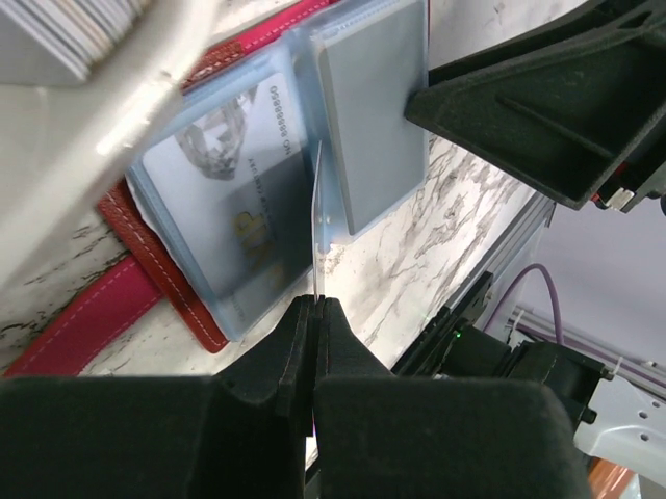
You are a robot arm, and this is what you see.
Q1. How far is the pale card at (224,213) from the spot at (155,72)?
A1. 8.4 cm

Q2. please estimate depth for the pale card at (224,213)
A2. 13.3 cm

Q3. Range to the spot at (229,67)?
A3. 11.8 cm

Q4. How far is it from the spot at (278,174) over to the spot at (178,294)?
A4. 5.4 cm

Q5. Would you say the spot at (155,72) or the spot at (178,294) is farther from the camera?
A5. the spot at (178,294)

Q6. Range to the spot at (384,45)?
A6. 14.8 cm

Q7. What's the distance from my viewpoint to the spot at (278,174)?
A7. 14.4 cm

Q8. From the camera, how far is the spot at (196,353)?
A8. 16.6 cm

